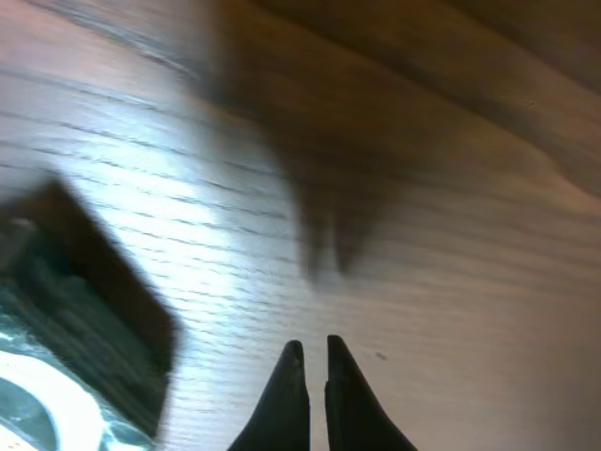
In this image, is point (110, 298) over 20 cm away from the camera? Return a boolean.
false
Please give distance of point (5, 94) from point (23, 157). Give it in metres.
0.013 m
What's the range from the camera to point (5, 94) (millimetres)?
78 mm
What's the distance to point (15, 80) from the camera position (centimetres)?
7.6 cm
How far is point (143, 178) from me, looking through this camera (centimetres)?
8.9 cm
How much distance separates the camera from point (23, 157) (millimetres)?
84 mm
